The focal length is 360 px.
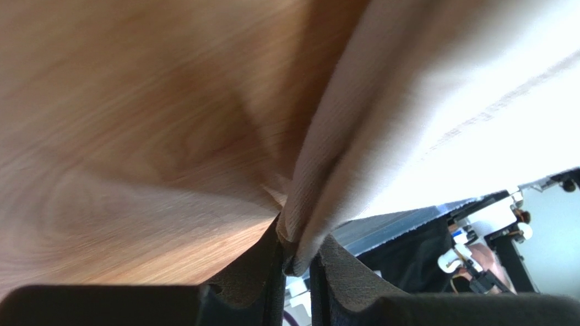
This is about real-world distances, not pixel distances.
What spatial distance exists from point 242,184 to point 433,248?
0.97 m

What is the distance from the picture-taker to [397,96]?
0.06 m

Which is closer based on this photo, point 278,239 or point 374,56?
point 374,56

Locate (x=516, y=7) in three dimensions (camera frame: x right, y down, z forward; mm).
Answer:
(32, -22, 50)

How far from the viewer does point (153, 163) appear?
0.07 metres

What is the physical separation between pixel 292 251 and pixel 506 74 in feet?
0.24

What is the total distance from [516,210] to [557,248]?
10.124 ft

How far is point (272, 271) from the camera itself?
0.09 meters

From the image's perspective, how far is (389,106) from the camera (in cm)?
6.4

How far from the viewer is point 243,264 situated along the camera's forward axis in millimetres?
90

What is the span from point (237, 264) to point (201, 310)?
60 mm

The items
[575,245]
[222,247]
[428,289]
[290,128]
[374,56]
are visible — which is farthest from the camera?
[575,245]

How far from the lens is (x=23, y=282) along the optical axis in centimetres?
9.6

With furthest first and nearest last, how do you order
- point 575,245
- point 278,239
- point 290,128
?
point 575,245, point 278,239, point 290,128

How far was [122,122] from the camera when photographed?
5.3 centimetres

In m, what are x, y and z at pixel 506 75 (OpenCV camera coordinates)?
(0.039, -0.016, 0.063)

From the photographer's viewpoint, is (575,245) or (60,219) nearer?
(60,219)

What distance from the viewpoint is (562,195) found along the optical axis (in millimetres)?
3414

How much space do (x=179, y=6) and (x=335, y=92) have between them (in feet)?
0.11

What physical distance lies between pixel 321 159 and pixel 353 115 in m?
0.01

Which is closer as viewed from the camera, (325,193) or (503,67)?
(503,67)

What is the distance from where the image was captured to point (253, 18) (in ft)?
0.15

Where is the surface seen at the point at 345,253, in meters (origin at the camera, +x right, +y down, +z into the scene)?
(0.015, 0.025, 0.099)
